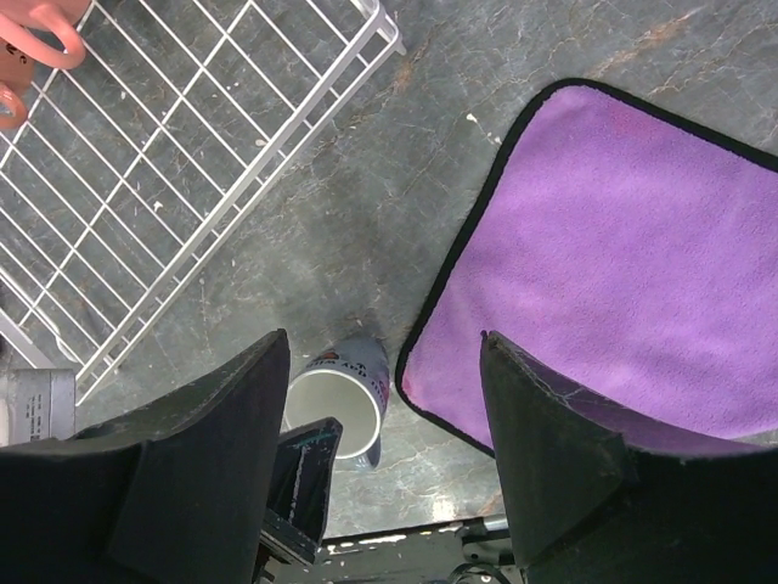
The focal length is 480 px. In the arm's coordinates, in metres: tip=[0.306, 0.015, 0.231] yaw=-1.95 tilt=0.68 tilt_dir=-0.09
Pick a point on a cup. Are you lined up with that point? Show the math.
Cup: at (342, 386)
Where the gripper would land, going straight down: (449, 246)
Error right in the picture ~ -0.061 m
Error up in the picture ~ -0.085 m
Picture right, in the arm's axes = (cos(yaw), sin(yaw)) = (cos(-1.95), sin(-1.95)) = (-0.370, -0.929)
Picture up, in the arm's axes = (-sin(yaw), cos(yaw)) = (0.929, -0.370)
Move = error right * picture right + error up * picture up = -0.061 * (-0.370, -0.929) + (-0.085) * (0.929, -0.370) = (-0.056, 0.088) m
Target = tip + move = (0.306, 0.015) + (-0.056, 0.088) = (0.250, 0.103) m
Length of the move = sqrt((-0.056)**2 + 0.088**2) = 0.104 m
Lined up (within 0.02 m)? 0.104 >= 0.02, so no
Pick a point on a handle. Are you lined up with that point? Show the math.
Handle: at (68, 60)
Where the gripper would land, going straight down: (449, 246)
Error right in the picture ~ -0.239 m
Error up in the picture ~ 0.124 m
Picture right, in the arm's axes = (cos(yaw), sin(yaw)) = (cos(-1.95), sin(-1.95)) = (-0.370, -0.929)
Picture up, in the arm's axes = (-sin(yaw), cos(yaw)) = (0.929, -0.370)
Move = error right * picture right + error up * picture up = -0.239 * (-0.370, -0.929) + 0.124 * (0.929, -0.370) = (0.204, 0.176) m
Target = tip + move = (0.306, 0.015) + (0.204, 0.176) = (0.510, 0.191) m
Length of the move = sqrt(0.204**2 + 0.176**2) = 0.269 m
Lined up (within 0.02 m)? 0.269 >= 0.02, so no
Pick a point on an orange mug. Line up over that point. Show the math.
Orange mug: at (20, 67)
Where the gripper would land, going straight down: (449, 246)
Error right in the picture ~ -0.301 m
Error up in the picture ~ 0.126 m
Picture right, in the arm's axes = (cos(yaw), sin(yaw)) = (cos(-1.95), sin(-1.95)) = (-0.370, -0.929)
Picture up, in the arm's axes = (-sin(yaw), cos(yaw)) = (0.929, -0.370)
Move = error right * picture right + error up * picture up = -0.301 * (-0.370, -0.929) + 0.126 * (0.929, -0.370) = (0.228, 0.233) m
Target = tip + move = (0.306, 0.015) + (0.228, 0.233) = (0.534, 0.248) m
Length of the move = sqrt(0.228**2 + 0.233**2) = 0.326 m
Lined up before moving (within 0.02 m)? 0.326 >= 0.02, so no
